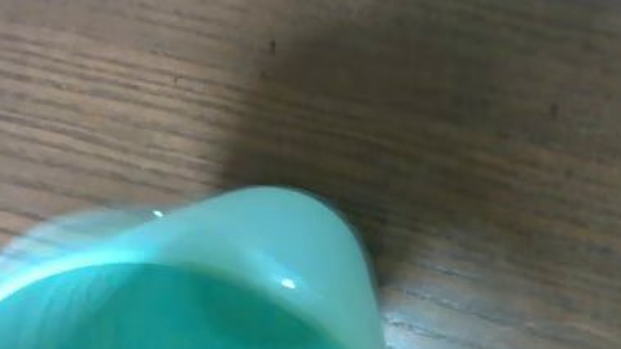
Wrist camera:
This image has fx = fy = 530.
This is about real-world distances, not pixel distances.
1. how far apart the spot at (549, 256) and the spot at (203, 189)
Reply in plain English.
A straight line from the spot at (549, 256) to the spot at (203, 189) would be 11.2 cm long.
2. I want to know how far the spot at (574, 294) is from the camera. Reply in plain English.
The depth of the spot at (574, 294) is 15.1 cm.
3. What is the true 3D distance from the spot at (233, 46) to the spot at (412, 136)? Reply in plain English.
The spot at (233, 46) and the spot at (412, 136) sit about 6.4 cm from each other.
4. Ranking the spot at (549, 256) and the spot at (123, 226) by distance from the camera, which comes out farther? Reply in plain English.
Of the spot at (549, 256) and the spot at (123, 226), the one farther from the camera is the spot at (123, 226).
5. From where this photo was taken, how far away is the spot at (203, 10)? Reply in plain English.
The depth of the spot at (203, 10) is 18.0 cm.
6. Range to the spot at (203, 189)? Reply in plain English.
The camera is separated from the spot at (203, 189) by 17.9 cm.
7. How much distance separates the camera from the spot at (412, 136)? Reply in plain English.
Relative to the camera, the spot at (412, 136) sits at a depth of 16.3 cm.
